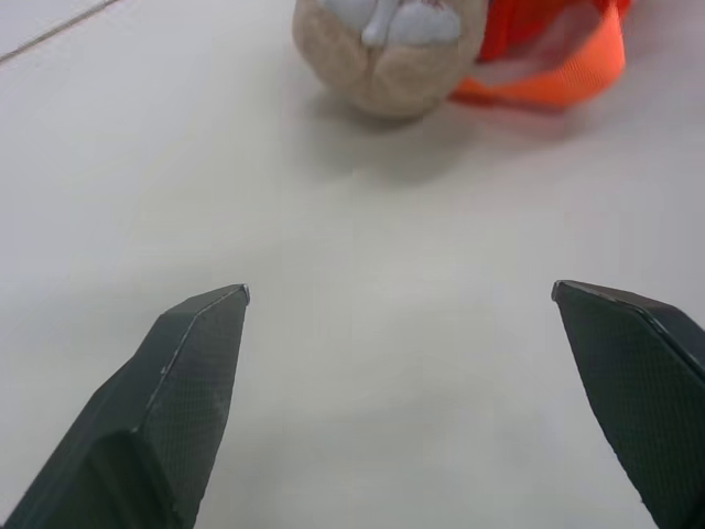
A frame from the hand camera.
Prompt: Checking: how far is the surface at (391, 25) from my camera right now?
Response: By my estimate, the surface at (391, 25) is 15.3 centimetres from the camera.

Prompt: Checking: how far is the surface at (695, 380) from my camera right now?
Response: By my estimate, the surface at (695, 380) is 6.0 centimetres from the camera.

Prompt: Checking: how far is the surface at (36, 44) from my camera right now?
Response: By my estimate, the surface at (36, 44) is 26.6 centimetres from the camera.

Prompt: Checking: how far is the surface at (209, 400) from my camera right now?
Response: By my estimate, the surface at (209, 400) is 7.4 centimetres from the camera.

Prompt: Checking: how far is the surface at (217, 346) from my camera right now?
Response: By my estimate, the surface at (217, 346) is 8.1 centimetres from the camera.

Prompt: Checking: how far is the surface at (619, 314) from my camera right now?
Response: By my estimate, the surface at (619, 314) is 7.6 centimetres from the camera.

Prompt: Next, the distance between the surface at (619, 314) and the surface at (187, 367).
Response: As the crow flies, the surface at (619, 314) to the surface at (187, 367) is 7.4 centimetres.

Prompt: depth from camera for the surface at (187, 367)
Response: The distance between the lens and the surface at (187, 367) is 6.8 centimetres.

